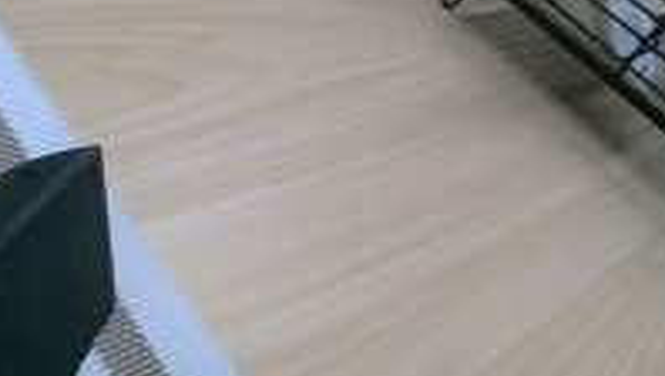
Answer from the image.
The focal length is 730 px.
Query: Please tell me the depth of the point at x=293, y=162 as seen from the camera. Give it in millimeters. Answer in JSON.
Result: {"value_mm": 239}
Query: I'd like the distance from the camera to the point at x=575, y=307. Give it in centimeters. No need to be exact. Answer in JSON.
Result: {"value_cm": 25}
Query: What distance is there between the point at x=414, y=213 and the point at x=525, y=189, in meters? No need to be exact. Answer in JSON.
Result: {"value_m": 0.06}
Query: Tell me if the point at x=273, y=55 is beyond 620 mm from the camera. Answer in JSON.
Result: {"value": false}
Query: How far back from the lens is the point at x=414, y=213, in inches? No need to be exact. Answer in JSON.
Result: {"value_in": 10}
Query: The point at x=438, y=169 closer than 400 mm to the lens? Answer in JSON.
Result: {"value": true}
